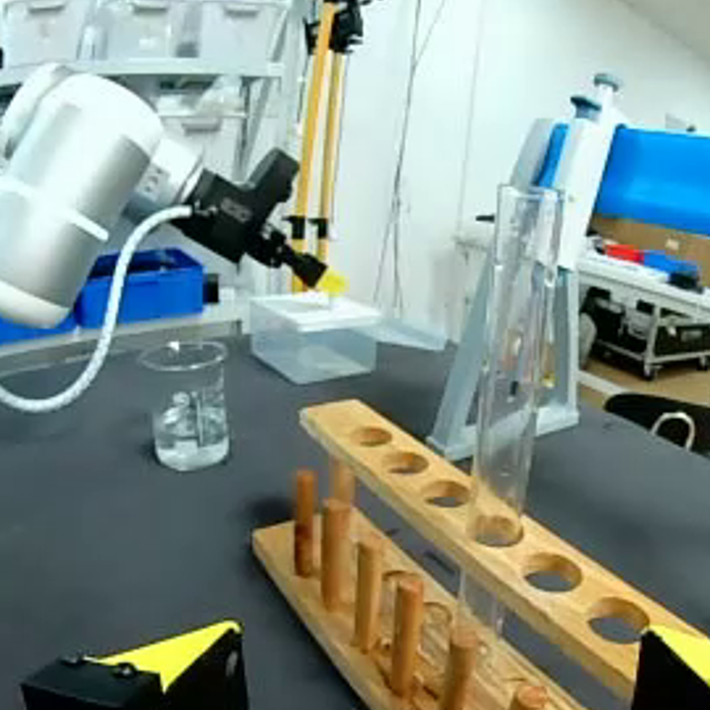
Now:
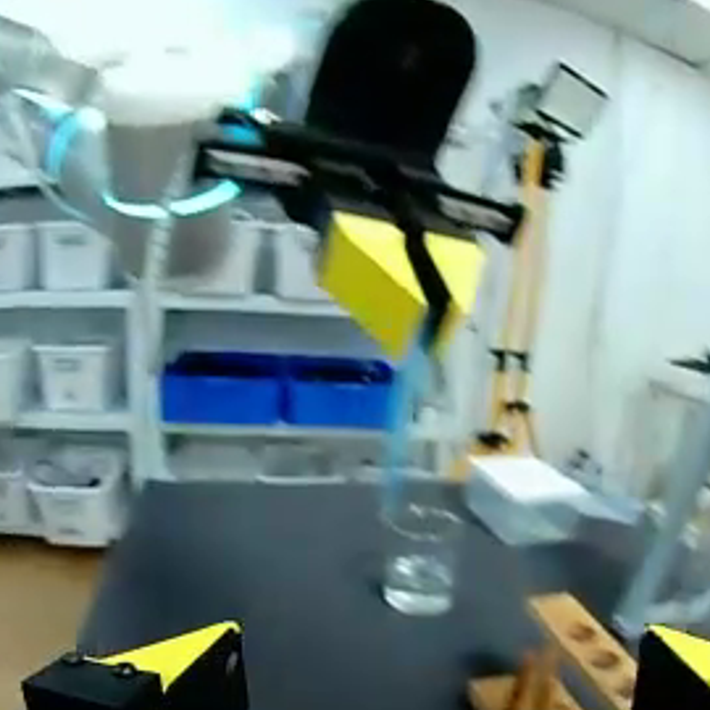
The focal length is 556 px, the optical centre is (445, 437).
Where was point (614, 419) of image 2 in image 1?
[423, 282]
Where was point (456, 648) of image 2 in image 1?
[238, 497]
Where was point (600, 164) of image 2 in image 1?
[400, 25]
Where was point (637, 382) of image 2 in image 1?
[445, 243]
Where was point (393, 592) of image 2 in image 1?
[166, 451]
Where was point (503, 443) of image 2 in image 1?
hidden
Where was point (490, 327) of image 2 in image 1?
hidden
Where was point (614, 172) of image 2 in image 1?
[414, 33]
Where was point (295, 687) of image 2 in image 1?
[55, 577]
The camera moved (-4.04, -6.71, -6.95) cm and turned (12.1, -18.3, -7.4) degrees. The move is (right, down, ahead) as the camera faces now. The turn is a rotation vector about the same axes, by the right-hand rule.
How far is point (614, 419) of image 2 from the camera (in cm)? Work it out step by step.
Match in image 1: (423, 282)
Lens distortion: small
With the camera's turn undone = (423, 282) rotated by (-12.1, 18.3, 7.4) degrees = (616, 410)
Parallax in y = 410 - 419 = -9 px, too small to triangulate
Depth by eye ~ 289.6 cm
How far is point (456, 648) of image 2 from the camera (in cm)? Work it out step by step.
Match in image 1: (238, 497)
Lens distortion: too large to triangulate
Depth by eye ~ 44.2 cm
